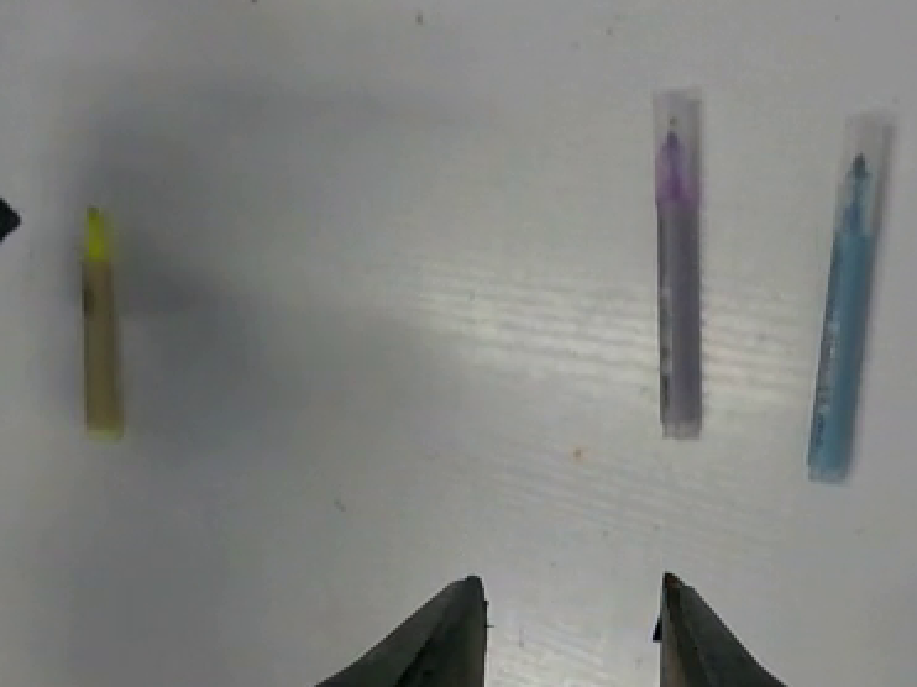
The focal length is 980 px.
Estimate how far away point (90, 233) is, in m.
0.443
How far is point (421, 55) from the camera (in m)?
0.376
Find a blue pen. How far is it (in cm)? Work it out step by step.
Position in the image: (844, 334)
Edges: (827, 479), (870, 116)
Size in pixels = √((870 - 827)² + (479 - 116)²) = 366 px
True size ≈ 11.9 cm
Distance = focal length · true size / size in pixels = 980 · 11.9 / 366 = 31.9 cm
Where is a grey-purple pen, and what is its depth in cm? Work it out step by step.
Position in the image: (678, 124)
Edges: (678, 92), (678, 436)
Size in pixels = 436 - 92 = 344 px
True size ≈ 12.0 cm
Distance = focal length · true size / size in pixels = 980 · 12.0 / 344 = 34.2 cm
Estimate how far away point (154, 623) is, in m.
0.437
